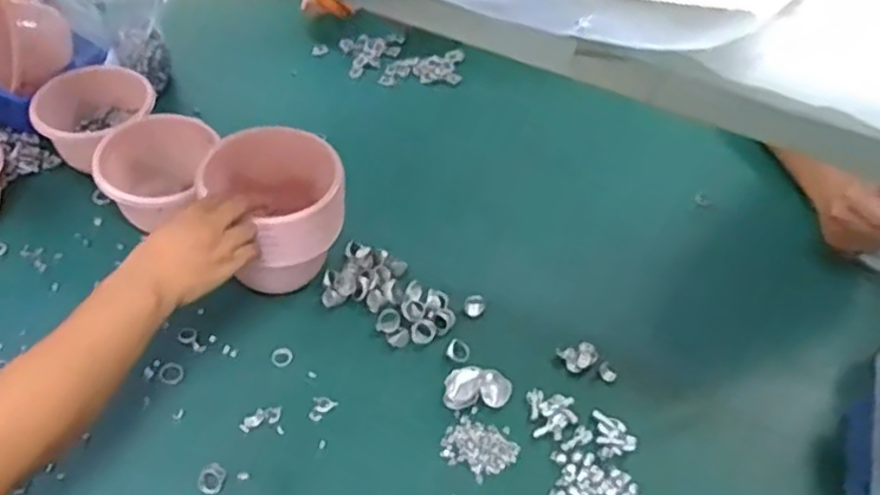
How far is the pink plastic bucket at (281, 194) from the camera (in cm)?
81.6
